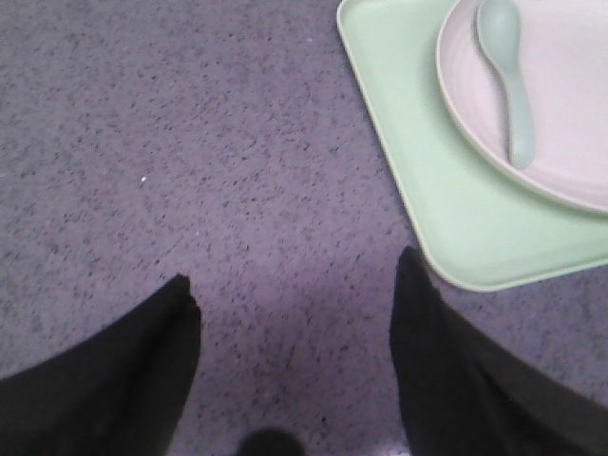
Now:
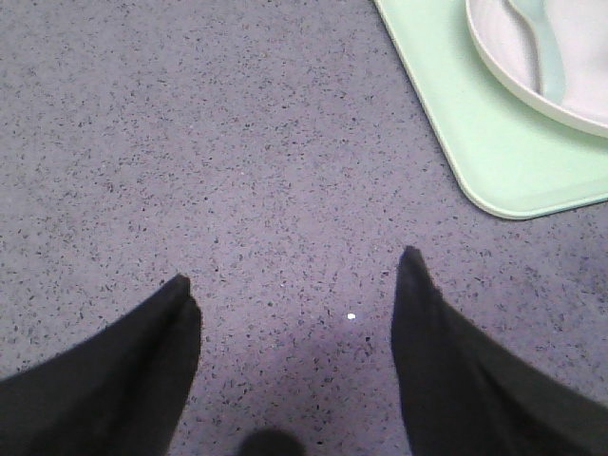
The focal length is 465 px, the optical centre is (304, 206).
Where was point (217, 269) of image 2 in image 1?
hidden
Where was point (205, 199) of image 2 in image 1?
[156, 264]
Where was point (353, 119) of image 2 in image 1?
[316, 173]
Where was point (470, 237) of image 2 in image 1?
hidden
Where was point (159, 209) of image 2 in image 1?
[105, 276]
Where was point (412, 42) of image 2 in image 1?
[380, 88]
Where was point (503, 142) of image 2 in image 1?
[469, 203]
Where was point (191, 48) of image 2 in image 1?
[145, 88]
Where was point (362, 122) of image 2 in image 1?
[325, 177]
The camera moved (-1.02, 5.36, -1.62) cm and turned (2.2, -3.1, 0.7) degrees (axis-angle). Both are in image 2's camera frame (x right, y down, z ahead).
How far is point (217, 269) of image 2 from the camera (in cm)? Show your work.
Same point in image 1: hidden, so can't triangulate
Depth by eye: about 28.8 cm
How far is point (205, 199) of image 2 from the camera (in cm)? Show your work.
Same point in image 1: (156, 264)
Lens distortion: small
Corrected for the turn = (156, 264) rotated by (-2.2, 3.1, -0.7) degrees = (183, 283)
Parallax in y = 283 - 199 = 84 px
Pixels from centre = 283 - 206 = 77 px
Depth = (focal length * move down - pixels from centre * move ahead) / parallax = (465 * 5.36 - 77 * (-1.62)) / 84 = (2492.4 - (-124.74)) / 84 = 2617.14 / 84 = 31.2 cm
